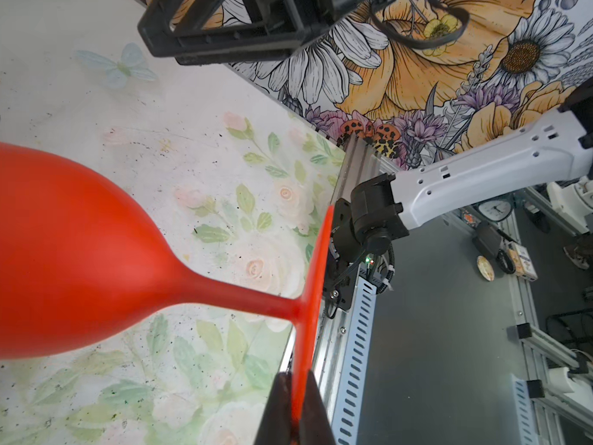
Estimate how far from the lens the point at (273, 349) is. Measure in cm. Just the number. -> 38.2
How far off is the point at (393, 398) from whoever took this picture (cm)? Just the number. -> 42.9
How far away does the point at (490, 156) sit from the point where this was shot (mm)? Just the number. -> 341
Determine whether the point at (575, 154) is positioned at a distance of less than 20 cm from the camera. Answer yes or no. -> No
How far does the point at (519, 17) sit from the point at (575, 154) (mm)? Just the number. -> 320
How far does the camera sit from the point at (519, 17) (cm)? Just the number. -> 48.0
